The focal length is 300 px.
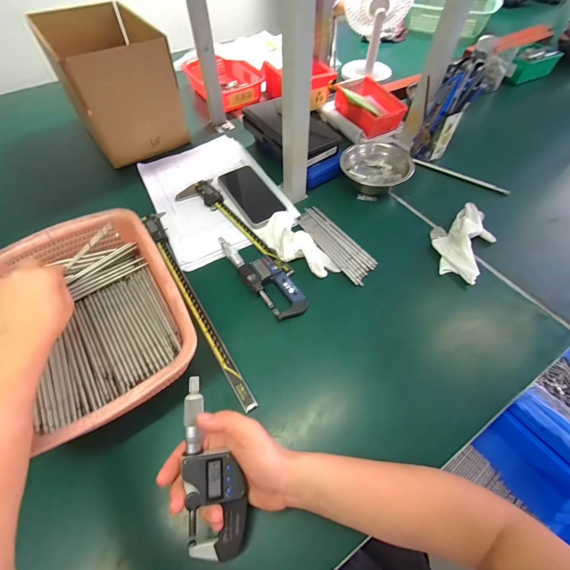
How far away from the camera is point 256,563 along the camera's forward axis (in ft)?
0.967

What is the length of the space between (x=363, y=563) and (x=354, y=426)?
19.0cm

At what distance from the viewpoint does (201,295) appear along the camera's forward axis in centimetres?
45.3

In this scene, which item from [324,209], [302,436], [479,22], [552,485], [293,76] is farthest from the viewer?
[479,22]

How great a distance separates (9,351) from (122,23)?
72.2 cm

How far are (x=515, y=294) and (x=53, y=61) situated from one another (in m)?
0.896

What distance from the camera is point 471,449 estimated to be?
824 mm

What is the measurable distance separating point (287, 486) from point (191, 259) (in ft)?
1.142

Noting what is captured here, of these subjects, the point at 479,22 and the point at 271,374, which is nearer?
the point at 271,374

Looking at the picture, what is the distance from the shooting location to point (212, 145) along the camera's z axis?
0.647 metres

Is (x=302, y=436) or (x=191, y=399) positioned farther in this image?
(x=302, y=436)

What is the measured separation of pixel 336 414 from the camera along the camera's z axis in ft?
1.184

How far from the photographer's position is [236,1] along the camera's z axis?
0.868 meters

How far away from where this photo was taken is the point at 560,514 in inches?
29.53

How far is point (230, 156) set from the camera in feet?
2.025

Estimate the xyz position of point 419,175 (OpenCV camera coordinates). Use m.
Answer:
(0.273, -0.222, 0.609)

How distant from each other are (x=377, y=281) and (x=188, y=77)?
2.289 ft

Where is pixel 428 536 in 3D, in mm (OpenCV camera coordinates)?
(124, 216, 259)

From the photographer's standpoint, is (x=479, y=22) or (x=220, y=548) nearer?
(x=220, y=548)

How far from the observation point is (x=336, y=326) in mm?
436

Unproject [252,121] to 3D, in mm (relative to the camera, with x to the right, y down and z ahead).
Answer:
(-64, -320, 586)

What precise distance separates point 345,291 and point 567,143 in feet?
2.198

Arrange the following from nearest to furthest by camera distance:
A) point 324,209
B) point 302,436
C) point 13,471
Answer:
1. point 13,471
2. point 302,436
3. point 324,209
